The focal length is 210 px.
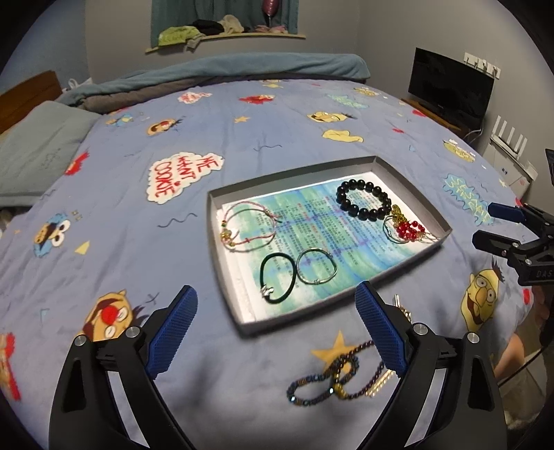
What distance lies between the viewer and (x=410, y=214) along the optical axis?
28.4cm

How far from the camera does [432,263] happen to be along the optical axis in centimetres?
22.5

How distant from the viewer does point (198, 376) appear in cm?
15.0

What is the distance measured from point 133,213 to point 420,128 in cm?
84.4

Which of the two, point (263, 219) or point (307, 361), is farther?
point (263, 219)

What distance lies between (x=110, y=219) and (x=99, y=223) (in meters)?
0.025

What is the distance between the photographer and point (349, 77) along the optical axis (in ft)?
3.189

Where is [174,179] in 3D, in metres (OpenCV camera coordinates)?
(-0.184, -0.088, 0.343)

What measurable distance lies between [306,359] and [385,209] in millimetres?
228

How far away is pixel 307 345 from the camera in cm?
17.9

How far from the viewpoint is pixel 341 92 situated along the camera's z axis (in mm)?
758

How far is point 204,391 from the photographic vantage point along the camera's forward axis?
141 mm

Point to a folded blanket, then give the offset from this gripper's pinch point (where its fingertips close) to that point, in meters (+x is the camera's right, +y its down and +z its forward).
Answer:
(242,73), offset (-0.176, -0.834, 0.743)

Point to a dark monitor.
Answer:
(450, 87)

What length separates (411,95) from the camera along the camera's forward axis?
1.285m

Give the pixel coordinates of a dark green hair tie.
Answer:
[277,277]

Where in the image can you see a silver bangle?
(317,267)

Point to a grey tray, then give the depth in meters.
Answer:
[222,242], 0.256 meters

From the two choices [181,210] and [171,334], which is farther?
[181,210]

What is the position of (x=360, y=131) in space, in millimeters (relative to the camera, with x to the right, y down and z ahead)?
(216, -254, 485)

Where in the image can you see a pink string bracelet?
[249,227]

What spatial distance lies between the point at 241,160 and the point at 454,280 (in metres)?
0.405

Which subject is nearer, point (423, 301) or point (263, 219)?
point (423, 301)
